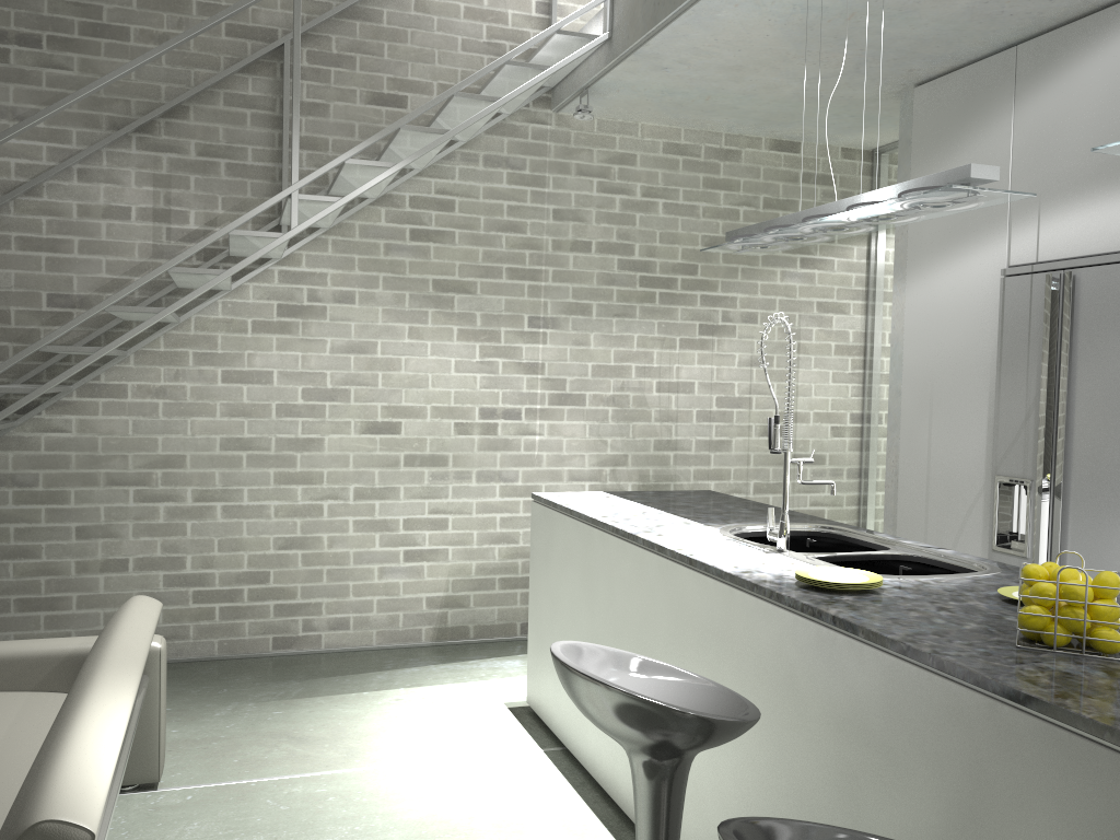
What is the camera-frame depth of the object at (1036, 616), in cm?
195.1
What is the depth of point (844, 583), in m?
2.482
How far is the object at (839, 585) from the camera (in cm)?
249.1
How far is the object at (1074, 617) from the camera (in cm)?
192.3
